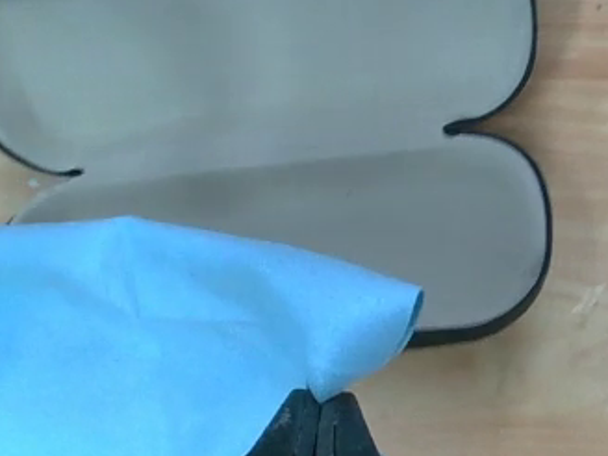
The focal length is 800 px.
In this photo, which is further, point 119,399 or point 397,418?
point 397,418

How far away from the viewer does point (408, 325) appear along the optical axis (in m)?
0.13

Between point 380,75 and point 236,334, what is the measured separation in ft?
0.34

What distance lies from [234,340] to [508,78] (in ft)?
0.36

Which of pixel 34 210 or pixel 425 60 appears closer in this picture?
pixel 425 60

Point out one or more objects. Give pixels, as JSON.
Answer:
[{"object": "open black glasses case", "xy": [245, 34]}]

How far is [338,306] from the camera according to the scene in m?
0.13

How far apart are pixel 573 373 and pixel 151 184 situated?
5.40 inches

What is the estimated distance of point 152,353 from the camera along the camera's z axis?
0.530ft

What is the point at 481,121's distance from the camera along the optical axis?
22.0 cm

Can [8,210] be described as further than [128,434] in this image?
Yes

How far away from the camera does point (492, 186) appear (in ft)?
0.72

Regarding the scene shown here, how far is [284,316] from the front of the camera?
14.2cm

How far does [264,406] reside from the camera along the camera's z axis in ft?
0.50

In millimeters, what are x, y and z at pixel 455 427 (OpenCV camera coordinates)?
(44, 58, 224)

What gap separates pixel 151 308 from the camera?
159 mm

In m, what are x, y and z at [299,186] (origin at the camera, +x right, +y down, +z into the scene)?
(-0.001, -0.012, 0.236)

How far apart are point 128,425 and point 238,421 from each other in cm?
2.5
